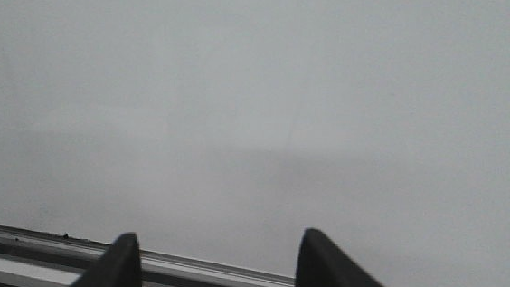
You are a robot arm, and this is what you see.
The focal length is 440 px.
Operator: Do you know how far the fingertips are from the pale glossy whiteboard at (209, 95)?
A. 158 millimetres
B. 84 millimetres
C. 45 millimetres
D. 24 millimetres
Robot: A. 158 millimetres
